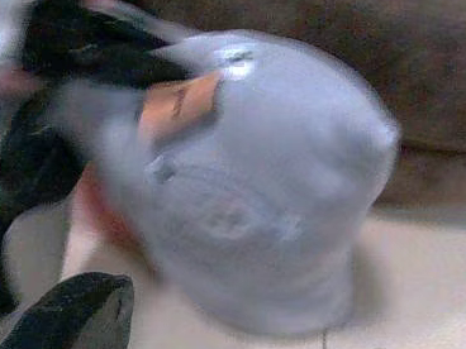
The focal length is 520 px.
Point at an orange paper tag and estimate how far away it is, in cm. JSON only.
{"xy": [179, 105], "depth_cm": 31.1}
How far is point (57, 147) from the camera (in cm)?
37.2
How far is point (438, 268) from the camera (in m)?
0.613
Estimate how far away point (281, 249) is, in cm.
38.4
